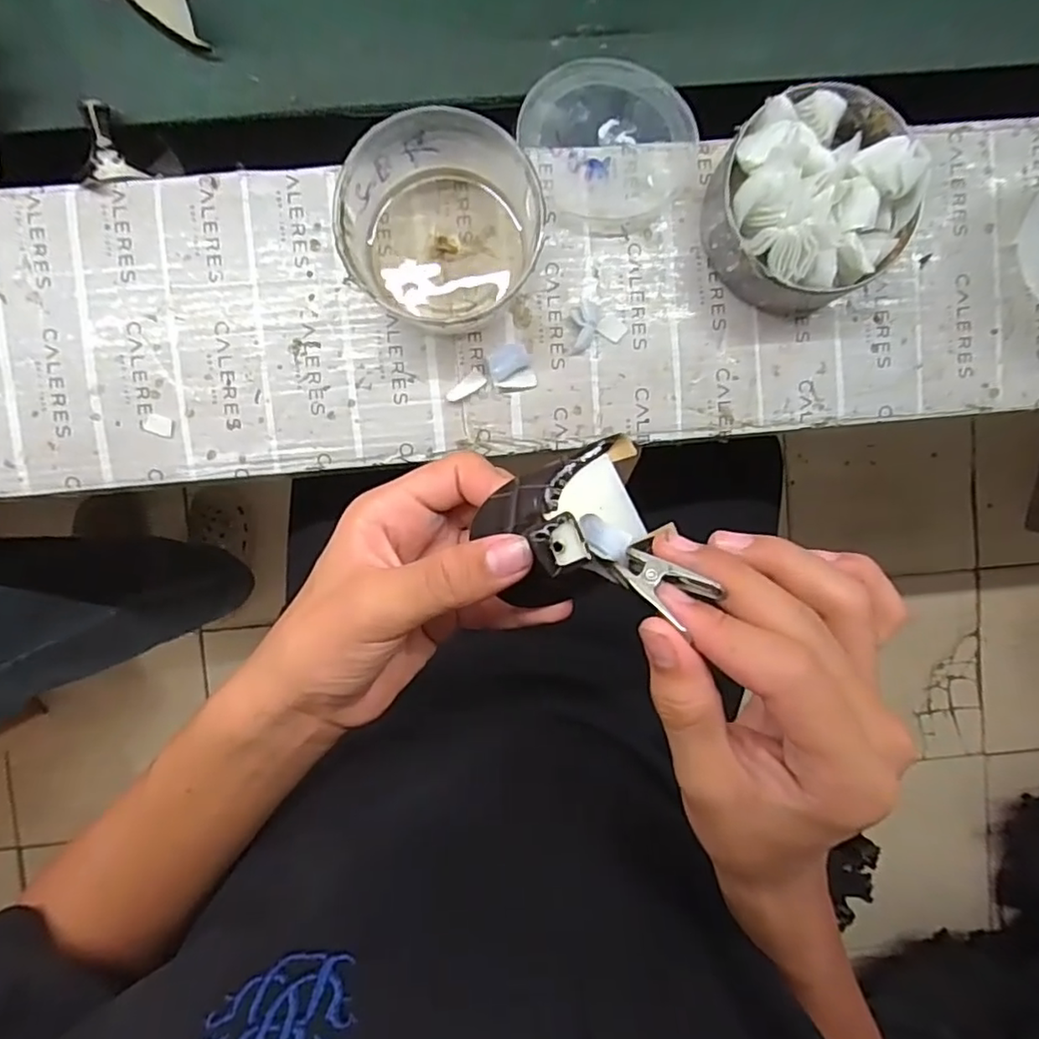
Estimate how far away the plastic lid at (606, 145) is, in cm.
41.6
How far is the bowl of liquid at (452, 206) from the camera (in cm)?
38.4
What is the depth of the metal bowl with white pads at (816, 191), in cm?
38.6
